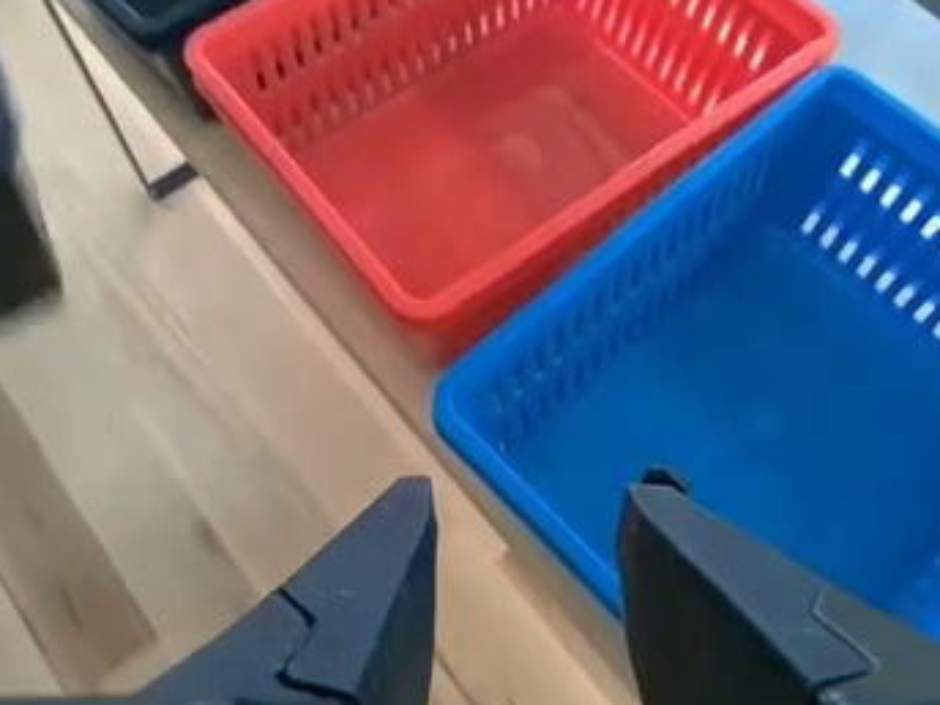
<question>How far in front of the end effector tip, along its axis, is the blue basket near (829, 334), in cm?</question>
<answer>16.6</answer>
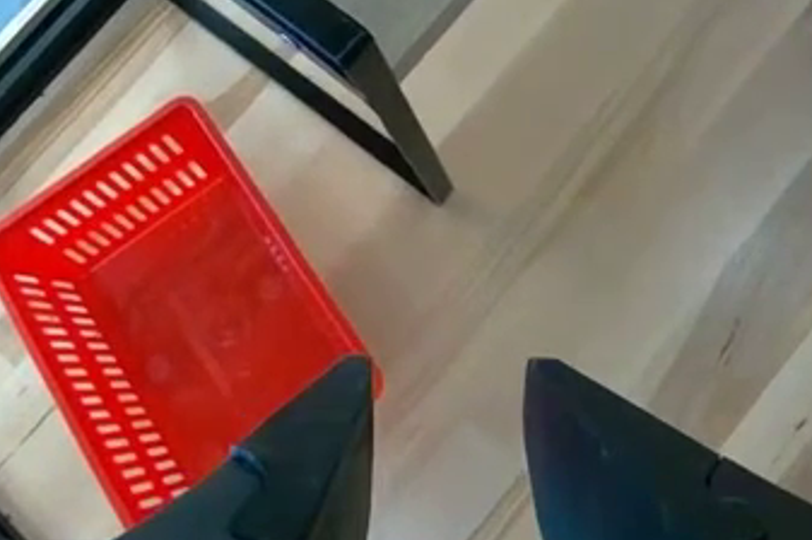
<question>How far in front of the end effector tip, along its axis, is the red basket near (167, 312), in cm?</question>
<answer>24.4</answer>
